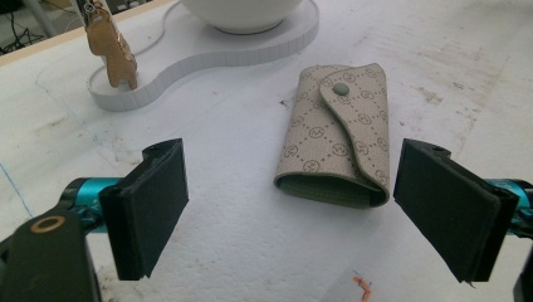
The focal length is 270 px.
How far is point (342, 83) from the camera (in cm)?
17.6
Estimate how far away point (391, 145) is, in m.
0.184
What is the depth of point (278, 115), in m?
0.207
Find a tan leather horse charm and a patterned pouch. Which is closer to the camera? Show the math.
Tan leather horse charm: pixel (108, 44), depth ≈ 17.7 cm
Patterned pouch: pixel (333, 162), depth ≈ 14.2 cm
Depths: 14.2 < 17.7
Closer to the camera: patterned pouch
